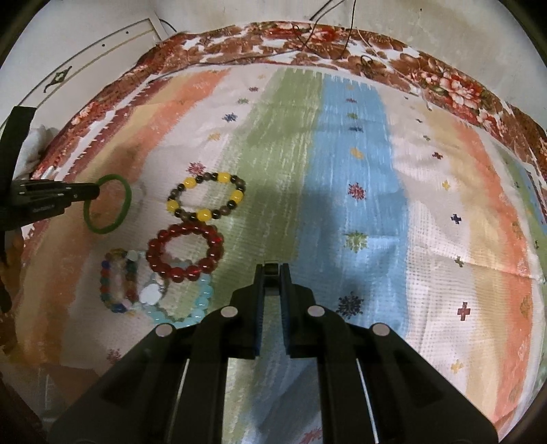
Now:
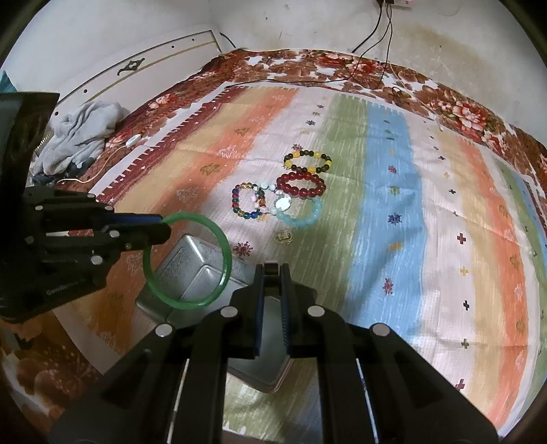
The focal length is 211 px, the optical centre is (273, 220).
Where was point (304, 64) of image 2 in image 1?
[248, 38]
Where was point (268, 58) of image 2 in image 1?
[207, 39]
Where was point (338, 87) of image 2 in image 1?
[287, 60]
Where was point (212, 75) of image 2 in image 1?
[142, 69]
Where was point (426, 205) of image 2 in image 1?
[414, 260]
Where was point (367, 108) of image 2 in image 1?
[322, 83]
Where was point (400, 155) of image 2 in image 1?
[371, 157]
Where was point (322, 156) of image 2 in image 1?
[231, 180]
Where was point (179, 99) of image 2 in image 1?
[99, 108]
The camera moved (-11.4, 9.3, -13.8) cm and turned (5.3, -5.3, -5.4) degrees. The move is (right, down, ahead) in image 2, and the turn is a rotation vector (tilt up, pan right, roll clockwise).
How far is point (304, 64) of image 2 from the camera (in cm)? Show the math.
In image 1: (248, 38)
Lens distortion: too large to triangulate
Depth by eye ~ 73.1 cm
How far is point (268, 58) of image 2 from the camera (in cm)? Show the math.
In image 1: (207, 39)
Lens distortion: too large to triangulate
Depth by eye ~ 77.6 cm
